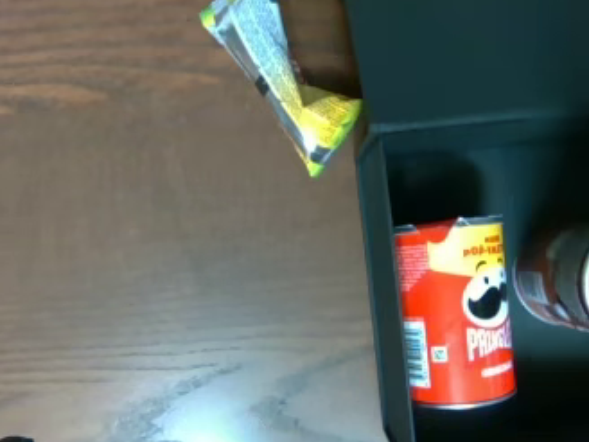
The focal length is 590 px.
Query: The length of the red can @ (451, 252) is what?
Result: about 9.9 centimeters
Query: is the red can @ (451, 252) thinner than 9 centimeters across
Return a boolean.
Result: true
Query: How much distance separates the camera from the red can @ (451, 252)?
Result: about 30.8 centimeters
Query: Can you tell how far the box @ (510, 94) is from the camera?
Result: about 29.5 centimeters
